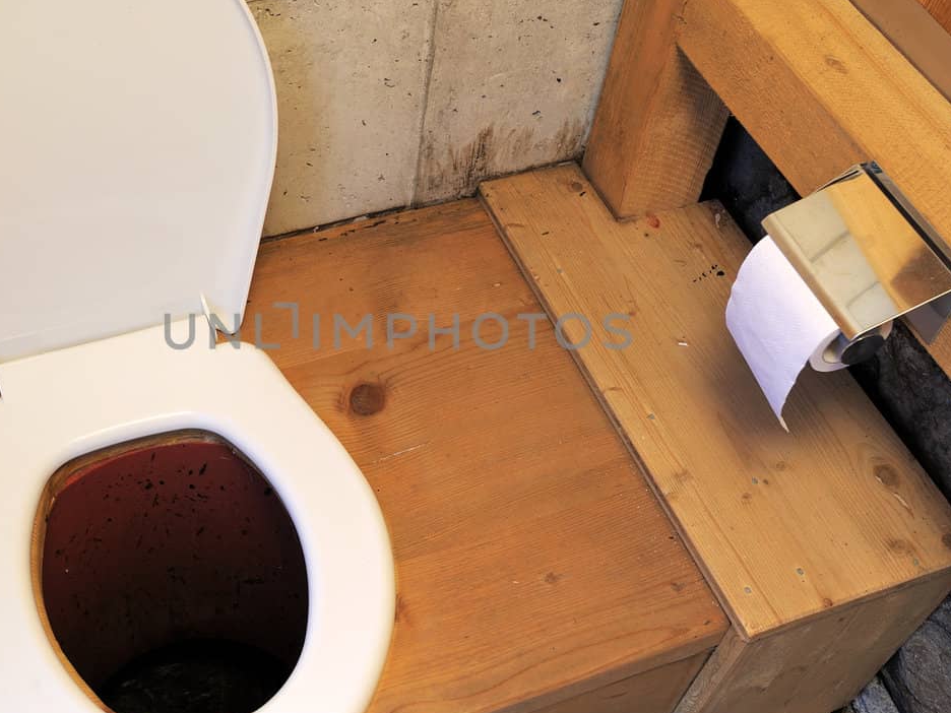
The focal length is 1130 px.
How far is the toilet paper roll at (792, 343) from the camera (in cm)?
100.6
